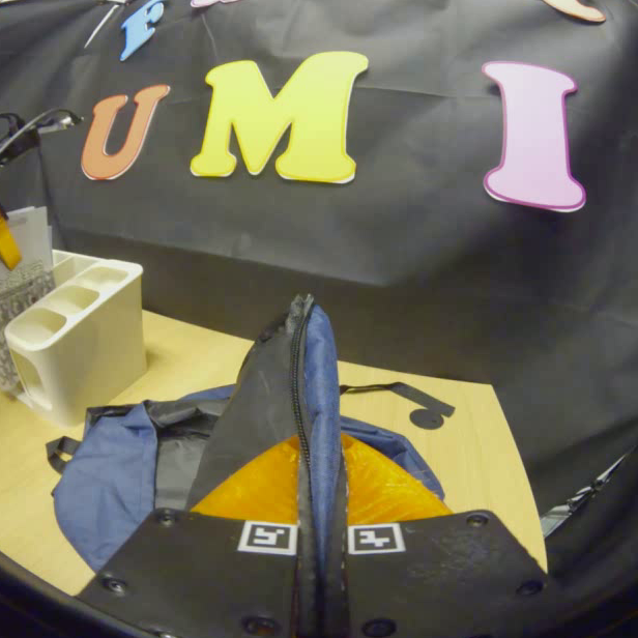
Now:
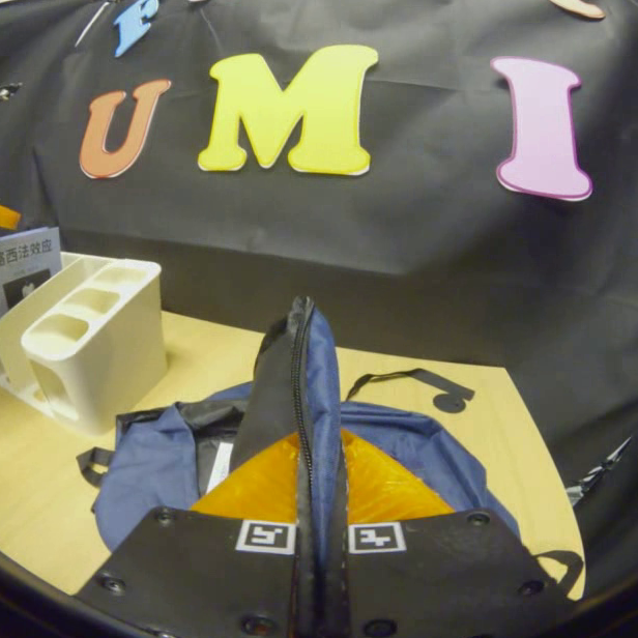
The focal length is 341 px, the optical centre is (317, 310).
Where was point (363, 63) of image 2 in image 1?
[353, 70]
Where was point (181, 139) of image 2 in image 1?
[177, 144]
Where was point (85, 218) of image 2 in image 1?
[83, 218]
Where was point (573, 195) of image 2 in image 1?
[565, 205]
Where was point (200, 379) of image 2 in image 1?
[178, 379]
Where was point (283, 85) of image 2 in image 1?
[274, 92]
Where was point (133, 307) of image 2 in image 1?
[112, 305]
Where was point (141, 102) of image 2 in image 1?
[141, 106]
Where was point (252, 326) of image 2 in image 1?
[233, 331]
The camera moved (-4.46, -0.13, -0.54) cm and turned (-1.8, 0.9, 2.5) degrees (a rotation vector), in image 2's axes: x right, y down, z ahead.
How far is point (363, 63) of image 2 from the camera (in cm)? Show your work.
Same point in image 1: (353, 70)
Lens distortion: too large to triangulate
Depth ~ 45.2 cm
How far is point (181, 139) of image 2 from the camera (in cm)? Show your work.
Same point in image 1: (177, 144)
Lens distortion: too large to triangulate
Depth ~ 62.0 cm
